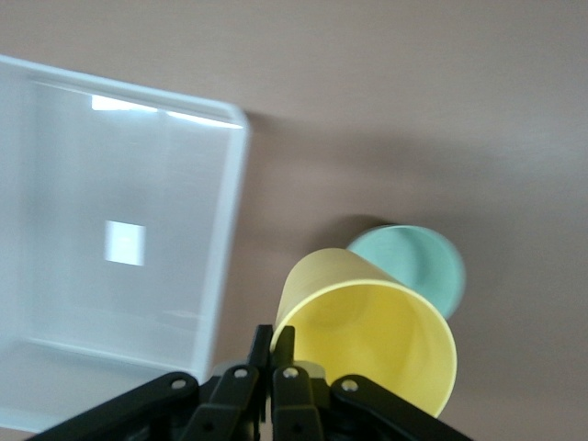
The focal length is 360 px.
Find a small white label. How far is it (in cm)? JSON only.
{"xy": [125, 238], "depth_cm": 38.0}
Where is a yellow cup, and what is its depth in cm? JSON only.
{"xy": [364, 325], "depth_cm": 22.8}
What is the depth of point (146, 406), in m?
0.10
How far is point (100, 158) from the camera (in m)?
0.36
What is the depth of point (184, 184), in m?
0.36
